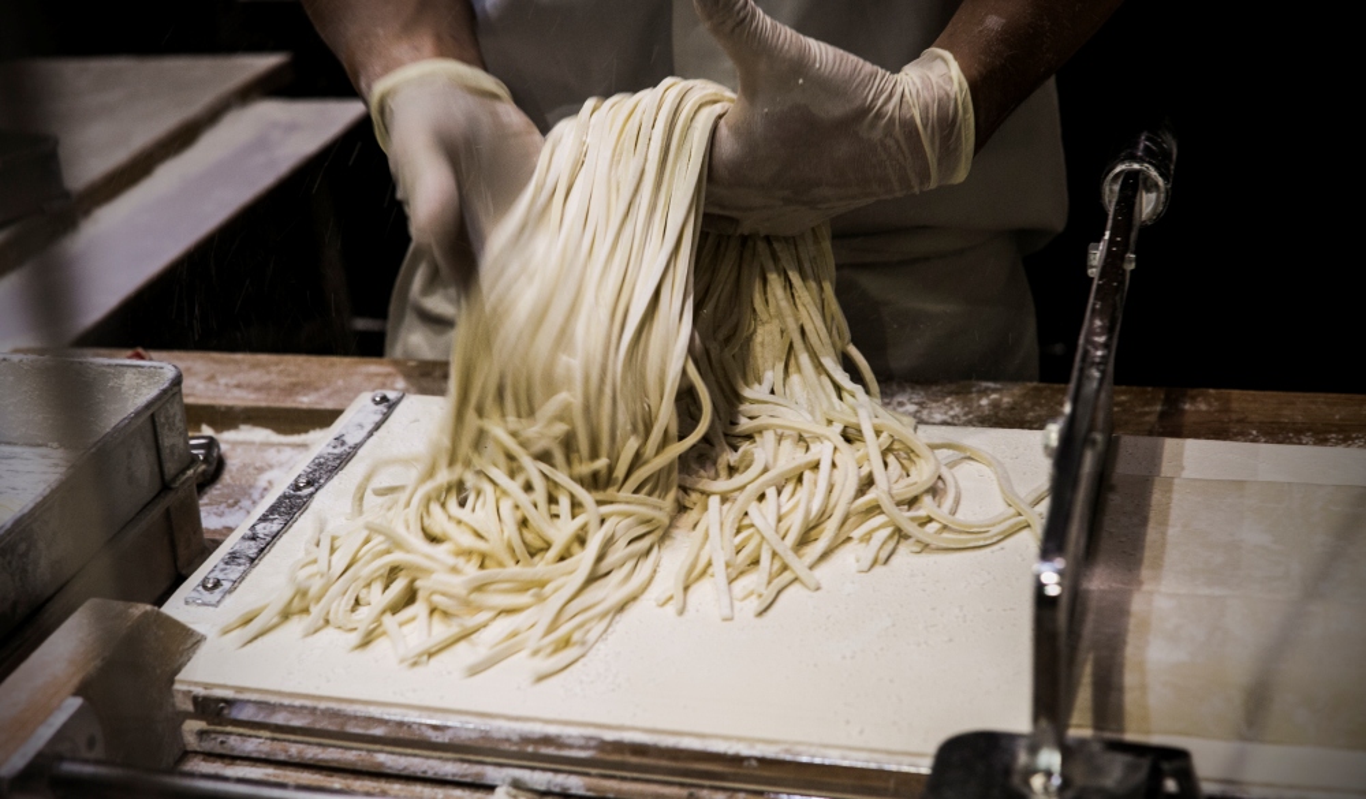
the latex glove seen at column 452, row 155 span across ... 0.092 m.
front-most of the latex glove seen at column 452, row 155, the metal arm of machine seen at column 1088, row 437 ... The metal arm of machine.
